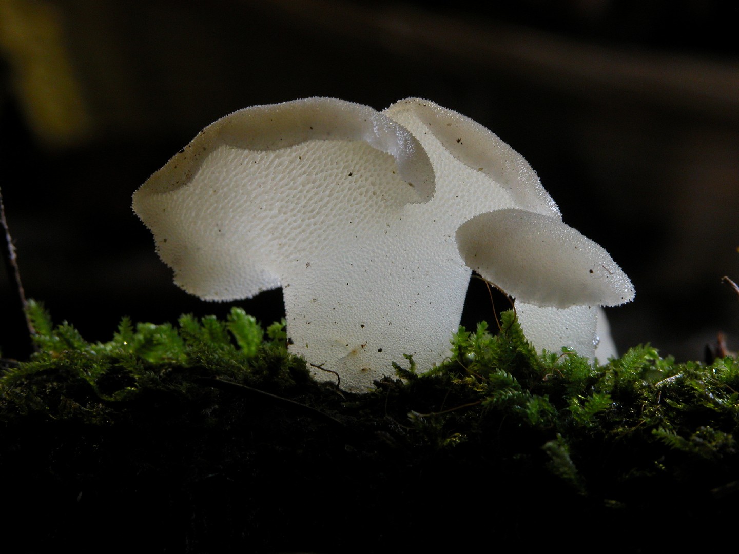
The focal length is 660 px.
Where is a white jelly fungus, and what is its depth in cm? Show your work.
Pixel: (373, 231)
Edge pixels: (137, 191), (628, 283)
Size in the image = √((628 - 137)² + (283 - 191)²) = 500 px
Physical size ≈ 6.3 cm
Distance from the camera = focal length · physical size / size in the image = 660 · 6.3 / 500 = 8.3 cm
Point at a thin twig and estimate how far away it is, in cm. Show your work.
Pixel: (274, 397)
Edge pixels: (201, 378), (345, 426)
Size in the image = √((345 - 201)² + (426 - 378)²) = 152 px
Physical size ≈ 1.7 cm
Distance from the camera = focal length · physical size / size in the image = 660 · 1.7 / 152 = 7.4 cm
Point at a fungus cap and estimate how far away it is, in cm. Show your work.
Pixel: (277, 191)
Edge pixels: (155, 238), (414, 140)
Size in the image = √((414 - 155)² + (238 - 140)²) = 277 px
Physical size ≈ 3.4 cm
Distance from the camera = focal length · physical size / size in the image = 660 · 3.4 / 277 = 8.1 cm
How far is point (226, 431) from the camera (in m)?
0.071
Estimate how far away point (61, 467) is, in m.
0.071
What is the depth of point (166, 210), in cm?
8.5
